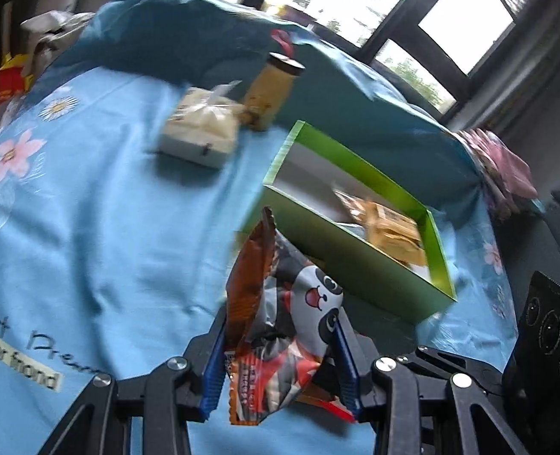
Input: Tell me how far into the scene the green box at pixel 368,263 sits, measured from the camera. [cm] Round it.
Output: 25
Input: How far is the yellow bottle at pixel 270,92 to the panda snack bag at pixel 283,323 (cm)? Round it.
Output: 41
Input: How far does the camera sit from the panda snack bag at pixel 283,323 (cm)? Round it.
Output: 9
Input: What distance is there between the green box at pixel 368,263 and the tissue box at pixel 202,136 (cm)? Round it.
Output: 23
Input: With the blue tablecloth at pixel 83,225 as zero, what's the depth of the tissue box at pixel 202,136 (cm)? Round it.
Output: 10
Input: From the camera, how far is the yellow bottle at pixel 270,92 (cm)? Round it.
Output: 40
Input: quick check: pixel 205,161 or pixel 263,352 closer to cam?
Output: pixel 263,352
